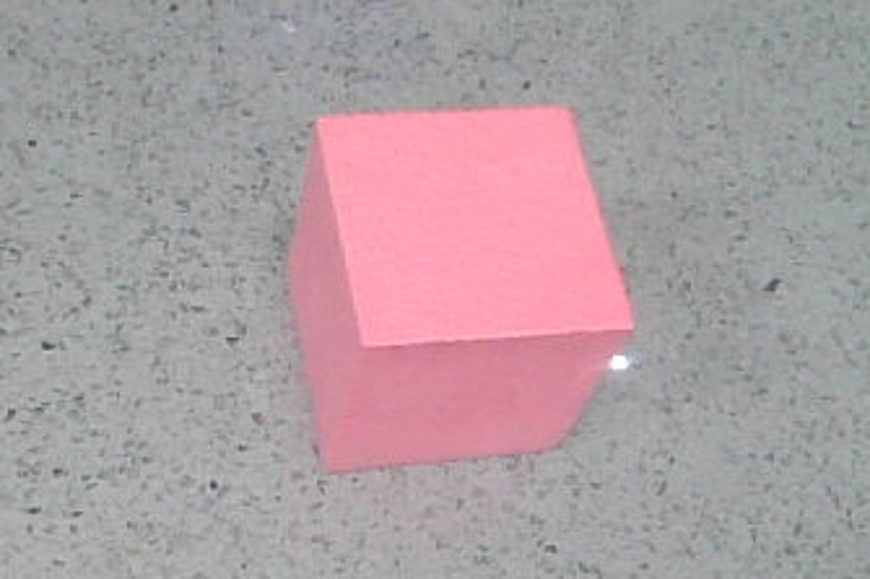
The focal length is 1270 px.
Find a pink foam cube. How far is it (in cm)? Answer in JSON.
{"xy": [460, 302], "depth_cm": 26.2}
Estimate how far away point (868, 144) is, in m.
0.38
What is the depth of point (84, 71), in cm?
34.5
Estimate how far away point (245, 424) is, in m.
0.31
